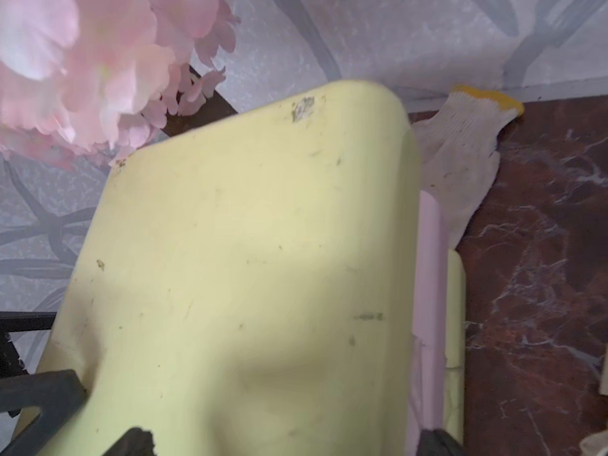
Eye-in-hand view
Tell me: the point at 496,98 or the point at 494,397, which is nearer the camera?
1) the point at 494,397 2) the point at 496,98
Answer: 1
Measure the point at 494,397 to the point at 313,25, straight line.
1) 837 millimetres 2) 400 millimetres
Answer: 2
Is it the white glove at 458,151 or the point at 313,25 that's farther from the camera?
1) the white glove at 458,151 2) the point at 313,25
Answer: 2
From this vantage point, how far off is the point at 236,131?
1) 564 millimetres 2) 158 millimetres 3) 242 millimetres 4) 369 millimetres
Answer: 2
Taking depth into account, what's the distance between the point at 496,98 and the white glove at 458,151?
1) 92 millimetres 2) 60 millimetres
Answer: 2
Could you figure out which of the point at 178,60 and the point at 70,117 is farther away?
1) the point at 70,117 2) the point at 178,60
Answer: 2
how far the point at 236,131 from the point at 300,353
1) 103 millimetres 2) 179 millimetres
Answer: 1
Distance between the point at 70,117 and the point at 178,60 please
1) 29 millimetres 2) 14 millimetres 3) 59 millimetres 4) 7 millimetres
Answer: 3
